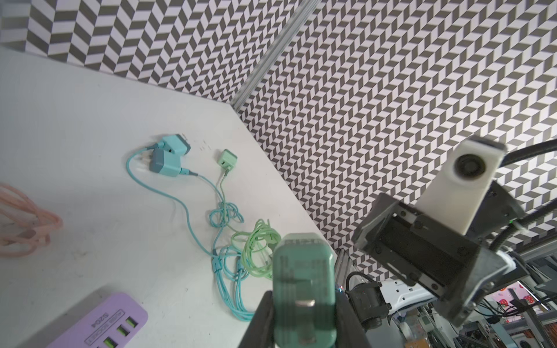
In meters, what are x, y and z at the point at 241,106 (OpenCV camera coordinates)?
(-0.254, -0.343, 0.840)

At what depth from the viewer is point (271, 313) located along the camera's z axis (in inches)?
3.08

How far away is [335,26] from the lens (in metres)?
0.659

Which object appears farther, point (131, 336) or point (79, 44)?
point (79, 44)

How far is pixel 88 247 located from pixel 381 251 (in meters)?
0.363

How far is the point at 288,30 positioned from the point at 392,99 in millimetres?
431

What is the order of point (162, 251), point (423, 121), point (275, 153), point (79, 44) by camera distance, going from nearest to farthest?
point (162, 251) → point (79, 44) → point (423, 121) → point (275, 153)

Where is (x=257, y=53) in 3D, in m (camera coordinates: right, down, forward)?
(-0.155, -0.468, 0.704)

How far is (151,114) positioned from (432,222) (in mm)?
573

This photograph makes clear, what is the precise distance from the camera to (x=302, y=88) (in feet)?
2.428

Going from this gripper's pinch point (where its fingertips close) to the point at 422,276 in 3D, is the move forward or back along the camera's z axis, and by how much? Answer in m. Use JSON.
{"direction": "forward", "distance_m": 0.096}

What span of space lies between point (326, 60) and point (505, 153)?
68.0 centimetres

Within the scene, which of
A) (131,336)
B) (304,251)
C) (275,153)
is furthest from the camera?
(275,153)

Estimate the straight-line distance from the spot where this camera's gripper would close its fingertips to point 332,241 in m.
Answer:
0.778

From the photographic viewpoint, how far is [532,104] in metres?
0.541

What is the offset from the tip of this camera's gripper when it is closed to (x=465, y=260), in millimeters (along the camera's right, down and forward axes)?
(149, 6, 82)

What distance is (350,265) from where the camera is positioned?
2.561 ft

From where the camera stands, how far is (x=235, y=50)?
0.630 m

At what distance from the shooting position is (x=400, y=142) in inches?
26.37

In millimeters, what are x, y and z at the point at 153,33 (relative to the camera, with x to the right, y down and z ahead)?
(-337, -338, 445)

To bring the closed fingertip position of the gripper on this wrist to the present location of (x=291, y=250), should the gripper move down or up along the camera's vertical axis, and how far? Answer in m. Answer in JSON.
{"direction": "up", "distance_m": 0.027}

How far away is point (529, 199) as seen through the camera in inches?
23.20

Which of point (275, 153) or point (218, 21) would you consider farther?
point (275, 153)

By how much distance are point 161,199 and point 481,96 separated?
2.830 ft

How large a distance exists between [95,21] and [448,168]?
0.624 metres

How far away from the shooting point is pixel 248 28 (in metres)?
0.599

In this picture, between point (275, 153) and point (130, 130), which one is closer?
point (130, 130)
